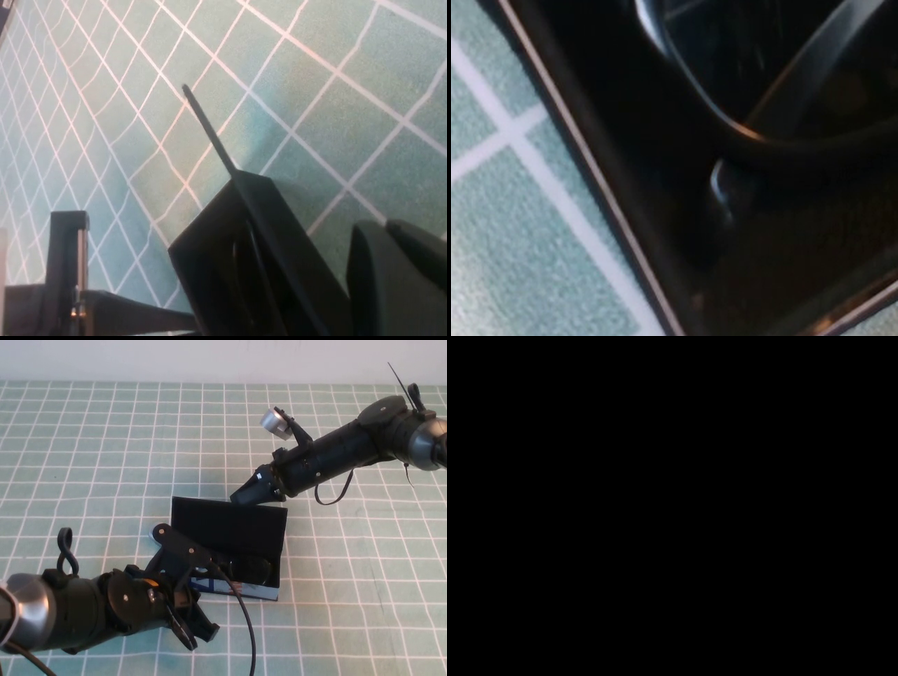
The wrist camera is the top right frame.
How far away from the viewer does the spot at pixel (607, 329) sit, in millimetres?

138 millimetres

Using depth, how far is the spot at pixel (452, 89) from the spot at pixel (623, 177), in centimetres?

5.9 centimetres

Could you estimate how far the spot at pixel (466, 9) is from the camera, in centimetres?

15.6 centimetres

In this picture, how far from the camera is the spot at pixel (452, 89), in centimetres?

15.2 centimetres

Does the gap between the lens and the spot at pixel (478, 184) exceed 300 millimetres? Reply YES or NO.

NO

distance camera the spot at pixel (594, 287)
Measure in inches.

5.5 inches

